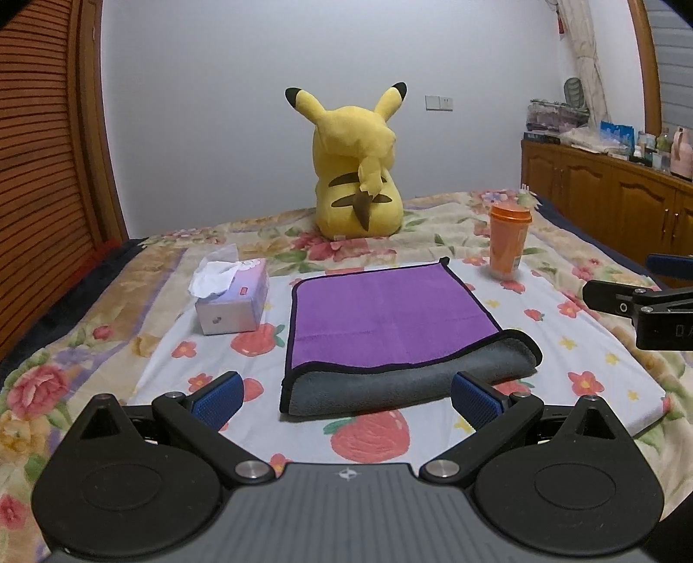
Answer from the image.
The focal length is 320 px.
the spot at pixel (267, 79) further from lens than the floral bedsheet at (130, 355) yes
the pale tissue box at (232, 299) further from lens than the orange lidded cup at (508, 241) no
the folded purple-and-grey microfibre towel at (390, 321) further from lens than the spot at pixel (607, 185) no
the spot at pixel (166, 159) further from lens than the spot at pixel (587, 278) yes
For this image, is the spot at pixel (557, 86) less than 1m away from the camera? no
